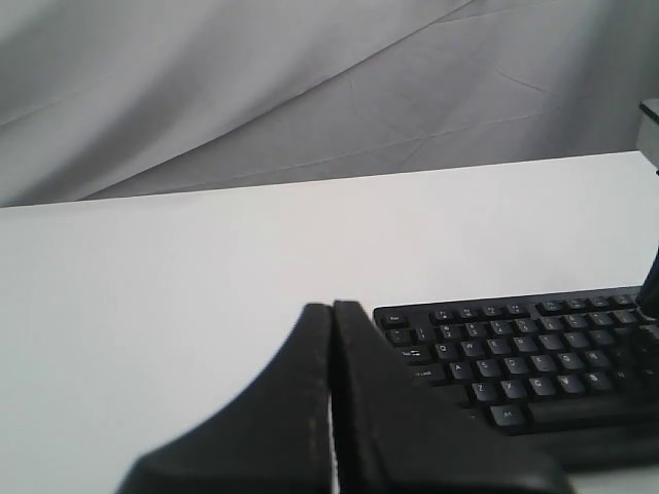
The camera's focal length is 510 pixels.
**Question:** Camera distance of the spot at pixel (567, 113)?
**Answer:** I'd estimate 1004 mm.

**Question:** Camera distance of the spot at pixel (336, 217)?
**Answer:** I'd estimate 563 mm.

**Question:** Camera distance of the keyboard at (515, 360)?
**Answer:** I'd estimate 347 mm.

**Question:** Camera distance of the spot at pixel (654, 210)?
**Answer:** I'd estimate 557 mm.

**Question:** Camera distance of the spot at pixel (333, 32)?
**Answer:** I'd estimate 869 mm.

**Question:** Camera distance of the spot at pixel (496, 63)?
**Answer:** I'd estimate 952 mm.

